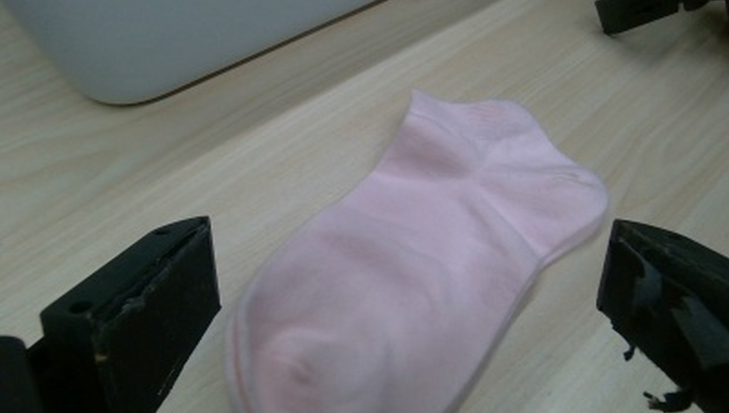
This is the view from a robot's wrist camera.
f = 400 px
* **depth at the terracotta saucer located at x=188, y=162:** not in this picture
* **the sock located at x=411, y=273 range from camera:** 15.9 centimeters
